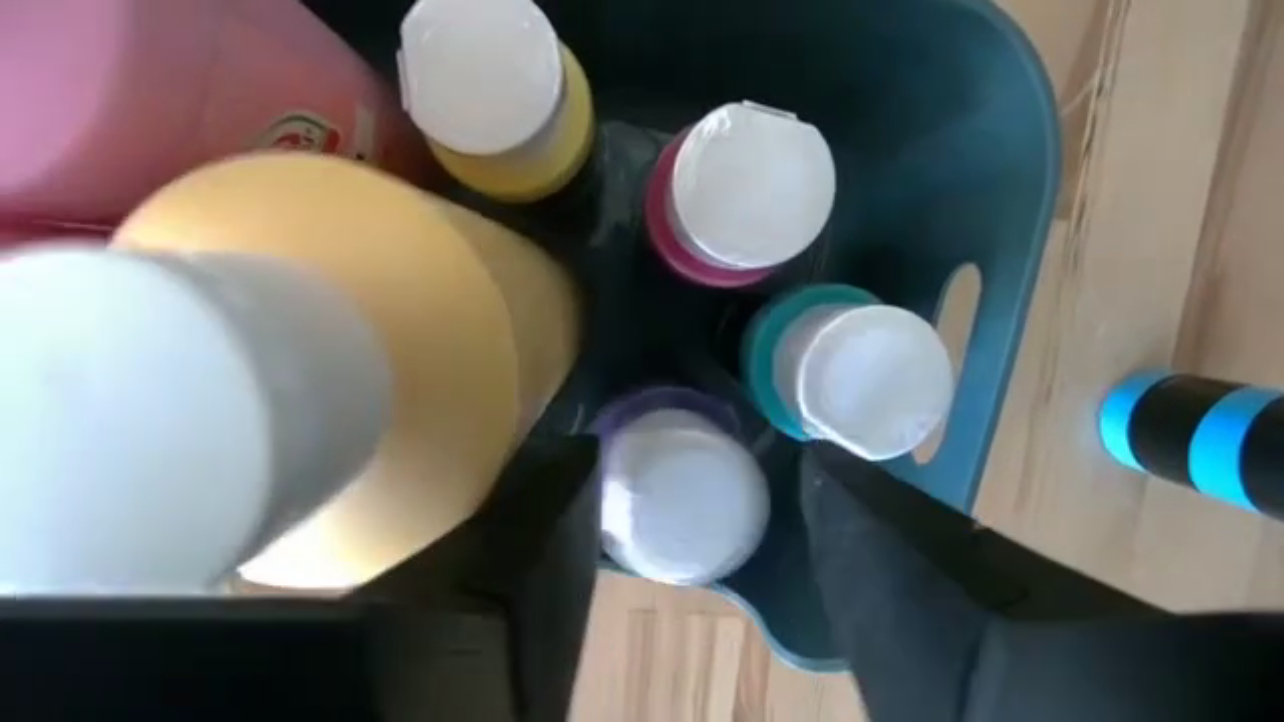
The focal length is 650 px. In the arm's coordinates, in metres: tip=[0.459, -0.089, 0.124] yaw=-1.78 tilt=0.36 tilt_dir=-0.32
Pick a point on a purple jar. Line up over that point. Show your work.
Purple jar: pixel (683, 492)
Spot straight below the gripper: (706, 479)
Offset right in the picture ≈ -0.004 m
Offset up in the picture ≈ -0.002 m
Picture right, in the arm's axes = (cos(yaw), sin(yaw)) = (cos(-1.78), sin(-1.78)) = (-0.208, -0.978)
Picture up, in the arm's axes = (-sin(yaw), cos(yaw)) = (0.978, -0.208)
Move = offset right × picture right + offset up × picture up = -0.004 × (-0.208, -0.978) + (-0.002) × (0.978, -0.208) = (-0.001, 0.004) m
New position = tip + move = (0.459, -0.089) + (-0.001, 0.004) = (0.458, -0.085) m
Length of the move = √((-0.001)² + 0.004²) = 0.004 m
Lined up to begin with (within 0.02 m)? 0.004 < 0.02, so yes
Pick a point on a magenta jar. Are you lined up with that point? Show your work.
Magenta jar: pixel (747, 185)
Spot straight below the gripper: (706, 479)
Offset right in the picture ≈ 0.007 m
Offset up in the picture ≈ 0.049 m
Picture right, in the arm's axes = (cos(yaw), sin(yaw)) = (cos(-1.78), sin(-1.78)) = (-0.208, -0.978)
Picture up, in the arm's axes = (-sin(yaw), cos(yaw)) = (0.978, -0.208)
Move = offset right × picture right + offset up × picture up = 0.007 × (-0.208, -0.978) + 0.049 × (0.978, -0.208) = (0.046, -0.017) m
New position = tip + move = (0.459, -0.089) + (0.046, -0.017) = (0.505, -0.106) m
Length of the move = √(0.046² + (-0.017)²) = 0.049 m
Lined up (within 0.02 m)? 0.049 ≥ 0.02, so no
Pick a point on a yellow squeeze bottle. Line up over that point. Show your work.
Yellow squeeze bottle: pixel (301, 343)
Spot straight below the gripper: (706, 479)
Offset right in the picture ≈ -0.039 m
Offset up in the picture ≈ 0.020 m
Picture right, in the arm's axes = (cos(yaw), sin(yaw)) = (cos(-1.78), sin(-1.78)) = (-0.208, -0.978)
Picture up, in the arm's axes = (-sin(yaw), cos(yaw)) = (0.978, -0.208)
Move = offset right × picture right + offset up × picture up = -0.039 × (-0.208, -0.978) + 0.020 × (0.978, -0.208) = (0.028, 0.034) m
New position = tip + move = (0.459, -0.089) + (0.028, 0.034) = (0.487, -0.055) m
Length of the move = √(0.028² + 0.034²) = 0.044 m
Lined up to begin with (within 0.02 m)? 0.044 ≥ 0.02, so no
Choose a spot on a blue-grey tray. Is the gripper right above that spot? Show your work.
Blue-grey tray: pixel (1014, 221)
Spot straight below the gripper: (706, 479)
Offset right in the picture ≈ 0.067 m
Offset up in the picture ≈ 0.049 m
Picture right, in the arm's axes = (cos(yaw), sin(yaw)) = (cos(-1.78), sin(-1.78)) = (-0.208, -0.978)
Picture up, in the arm's axes = (-sin(yaw), cos(yaw)) = (0.978, -0.208)
Move = offset right × picture right + offset up × picture up = 0.067 × (-0.208, -0.978) + 0.049 × (0.978, -0.208) = (0.034, -0.076) m
New position = tip + move = (0.459, -0.089) + (0.034, -0.076) = (0.493, -0.165) m
Length of the move = √(0.034² + (-0.076)²) = 0.083 m
Lined up (within 0.02 m)? 0.083 ≥ 0.02, so no
